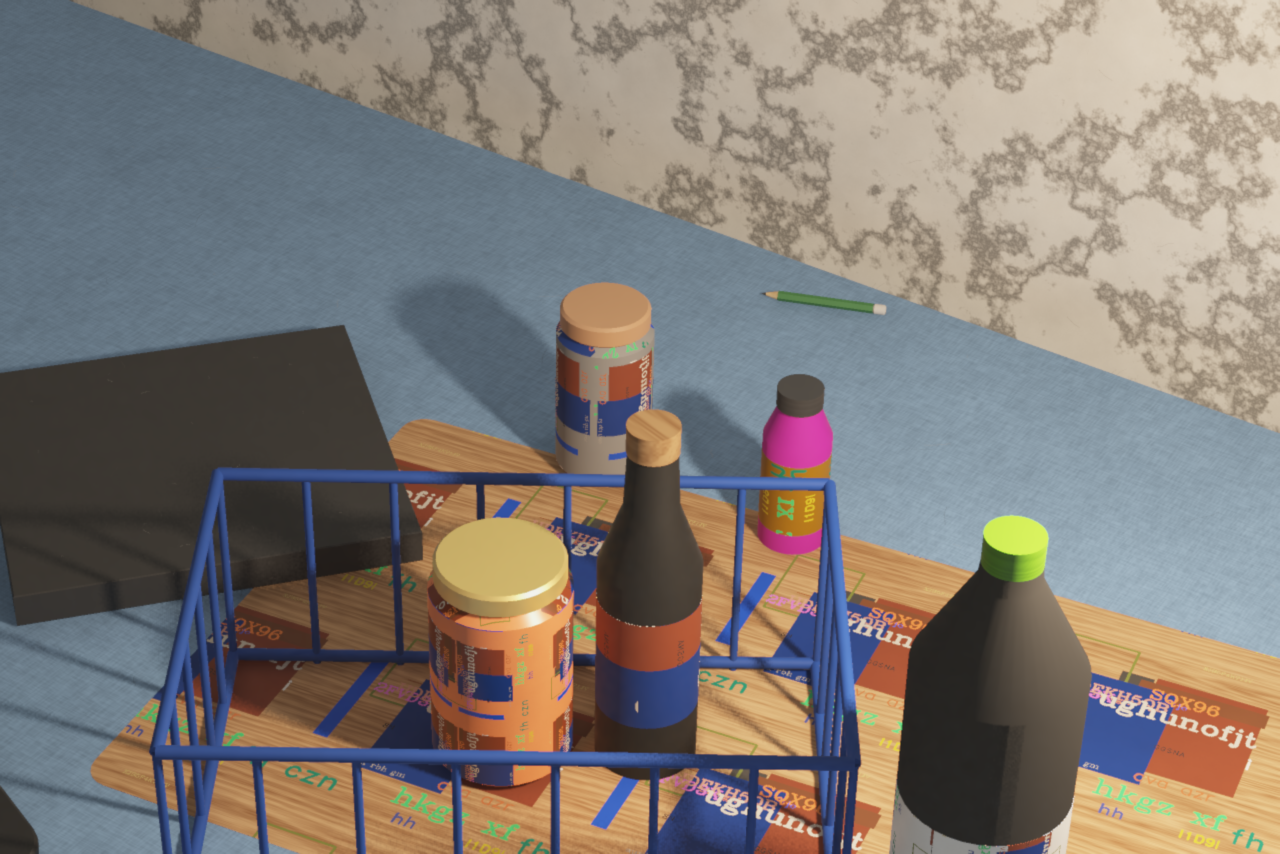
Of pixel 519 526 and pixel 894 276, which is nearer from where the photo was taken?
pixel 519 526

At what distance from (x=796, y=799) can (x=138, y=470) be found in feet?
1.653

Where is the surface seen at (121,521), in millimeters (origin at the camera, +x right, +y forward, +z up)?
(-330, 1738, -60)

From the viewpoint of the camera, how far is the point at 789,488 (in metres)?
1.585

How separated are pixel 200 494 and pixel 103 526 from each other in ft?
0.220

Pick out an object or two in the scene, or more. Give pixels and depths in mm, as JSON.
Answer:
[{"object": "pencil", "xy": [827, 302], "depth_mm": 2002}, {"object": "jar", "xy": [601, 375], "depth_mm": 1762}]

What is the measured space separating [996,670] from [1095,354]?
0.781 m

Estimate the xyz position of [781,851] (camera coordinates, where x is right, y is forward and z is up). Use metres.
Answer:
(0.080, 1.538, -0.239)

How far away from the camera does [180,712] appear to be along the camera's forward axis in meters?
1.625

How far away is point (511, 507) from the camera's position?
1.798m

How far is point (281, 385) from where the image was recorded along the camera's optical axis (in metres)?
1.867

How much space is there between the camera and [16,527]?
5.679ft

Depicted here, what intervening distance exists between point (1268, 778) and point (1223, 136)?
0.489m

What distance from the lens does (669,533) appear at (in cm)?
149.8

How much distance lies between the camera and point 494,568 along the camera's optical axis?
1.516 metres

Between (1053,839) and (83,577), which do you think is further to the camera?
(83,577)

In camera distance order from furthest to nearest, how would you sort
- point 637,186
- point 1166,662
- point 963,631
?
point 637,186 → point 1166,662 → point 963,631

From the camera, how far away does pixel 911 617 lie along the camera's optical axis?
5.615ft
